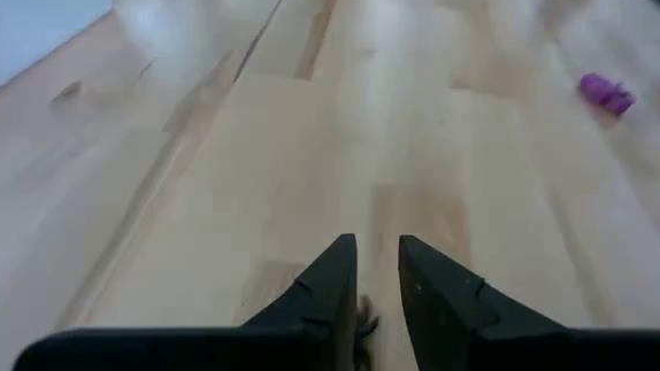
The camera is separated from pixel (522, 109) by 0.22 m.
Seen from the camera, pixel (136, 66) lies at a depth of 0.23 m.
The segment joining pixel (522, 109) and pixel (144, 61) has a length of 0.24 m.
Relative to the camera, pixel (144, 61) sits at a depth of 0.23 m.
